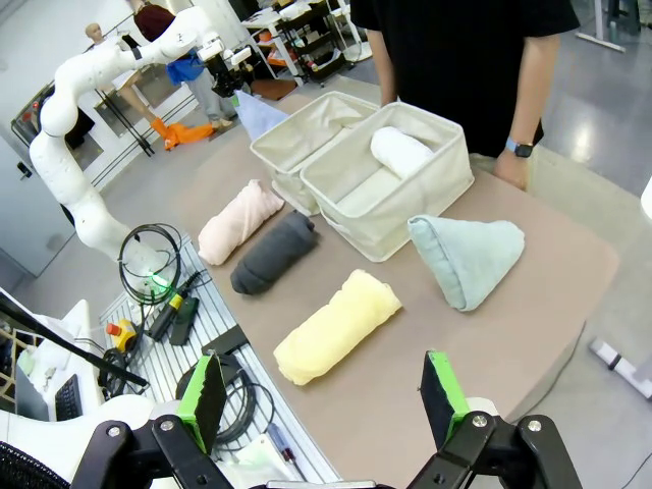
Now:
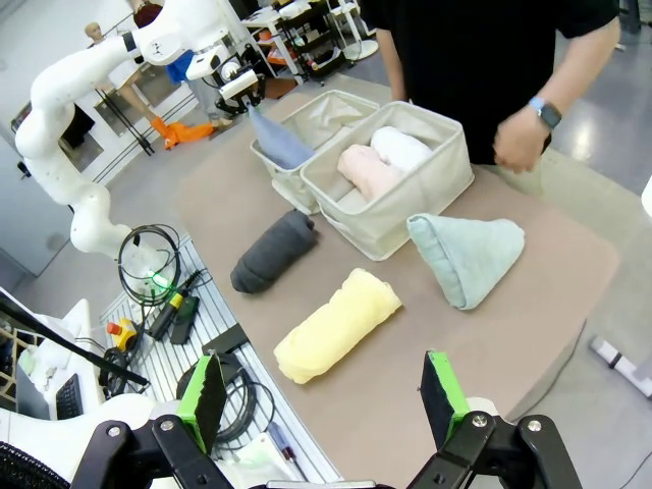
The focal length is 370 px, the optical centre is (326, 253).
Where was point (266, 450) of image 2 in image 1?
[265, 452]
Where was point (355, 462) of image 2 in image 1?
[354, 463]
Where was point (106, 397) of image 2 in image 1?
[105, 398]
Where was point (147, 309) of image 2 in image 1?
[146, 309]
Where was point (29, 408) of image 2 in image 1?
[28, 408]
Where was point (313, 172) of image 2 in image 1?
[313, 174]
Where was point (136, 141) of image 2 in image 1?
[135, 141]
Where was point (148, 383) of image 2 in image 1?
[147, 384]
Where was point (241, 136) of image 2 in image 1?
[242, 136]
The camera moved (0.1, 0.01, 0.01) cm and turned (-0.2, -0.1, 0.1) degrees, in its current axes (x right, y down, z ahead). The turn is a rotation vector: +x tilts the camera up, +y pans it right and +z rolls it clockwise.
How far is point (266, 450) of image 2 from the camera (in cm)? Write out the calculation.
Match in image 1: (265, 452)
Lens distortion: too large to triangulate
Estimated depth ≈ 69.9 cm
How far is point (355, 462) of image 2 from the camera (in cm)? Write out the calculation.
Match in image 1: (354, 463)
Lens distortion: too large to triangulate
Estimated depth ≈ 50.3 cm
